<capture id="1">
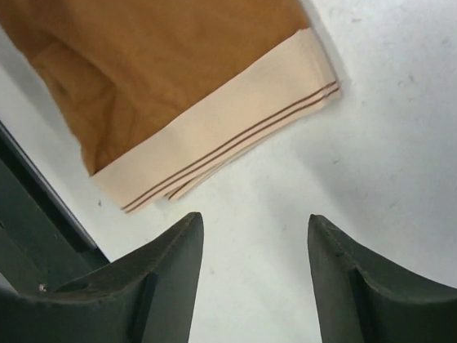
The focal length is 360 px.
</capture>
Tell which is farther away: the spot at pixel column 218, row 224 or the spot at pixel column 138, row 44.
the spot at pixel column 218, row 224

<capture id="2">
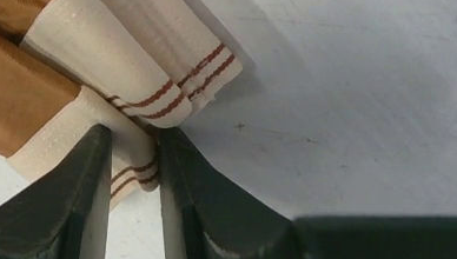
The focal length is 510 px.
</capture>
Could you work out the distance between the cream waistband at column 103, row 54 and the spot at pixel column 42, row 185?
I get 0.040 meters.

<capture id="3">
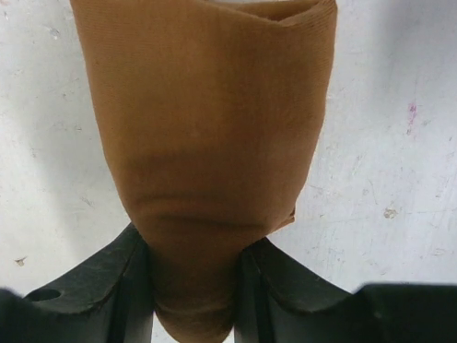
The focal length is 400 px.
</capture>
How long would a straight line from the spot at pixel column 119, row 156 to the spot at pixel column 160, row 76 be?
0.024 meters

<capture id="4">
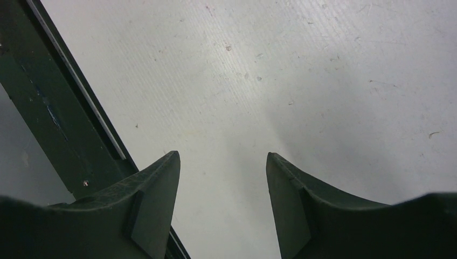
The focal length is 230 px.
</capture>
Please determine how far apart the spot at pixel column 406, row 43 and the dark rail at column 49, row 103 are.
About 0.441 meters.

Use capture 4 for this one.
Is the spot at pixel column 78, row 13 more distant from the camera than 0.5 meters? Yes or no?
No.

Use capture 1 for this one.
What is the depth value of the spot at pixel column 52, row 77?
Depth: 0.241 meters.

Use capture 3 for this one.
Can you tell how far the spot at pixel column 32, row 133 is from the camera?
Looks like 0.135 meters.

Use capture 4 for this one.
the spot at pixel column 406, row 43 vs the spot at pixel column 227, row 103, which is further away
That's the spot at pixel column 227, row 103.

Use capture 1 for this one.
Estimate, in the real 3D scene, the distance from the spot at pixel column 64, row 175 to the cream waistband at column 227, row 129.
I'd say 0.161 meters.

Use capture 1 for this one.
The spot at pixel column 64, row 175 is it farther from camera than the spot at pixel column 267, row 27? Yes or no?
Yes.

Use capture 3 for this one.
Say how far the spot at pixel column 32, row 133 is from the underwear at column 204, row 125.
roughly 0.081 meters

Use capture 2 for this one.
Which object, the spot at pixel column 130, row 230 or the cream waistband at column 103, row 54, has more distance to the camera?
Probably the spot at pixel column 130, row 230.

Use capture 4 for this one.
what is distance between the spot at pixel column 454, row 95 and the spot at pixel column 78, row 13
My estimate is 0.393 meters.

